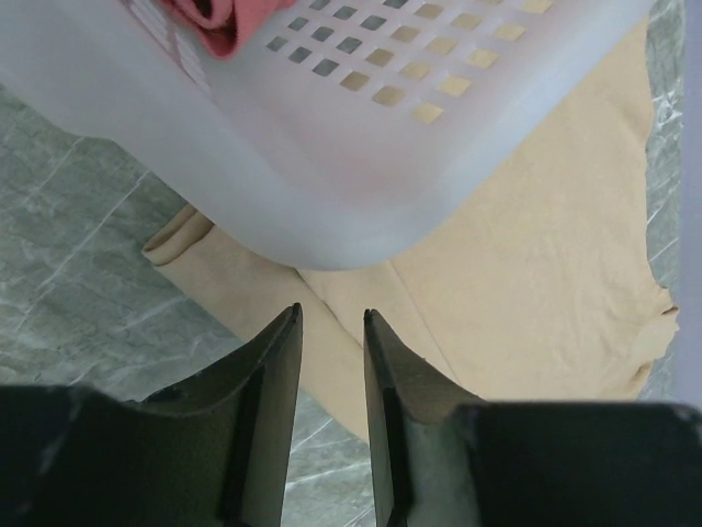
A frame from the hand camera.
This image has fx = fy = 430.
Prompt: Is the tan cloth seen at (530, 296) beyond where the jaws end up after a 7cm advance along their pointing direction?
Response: yes

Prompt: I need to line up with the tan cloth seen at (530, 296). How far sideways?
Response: 154mm right

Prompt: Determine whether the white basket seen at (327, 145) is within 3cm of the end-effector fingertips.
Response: no

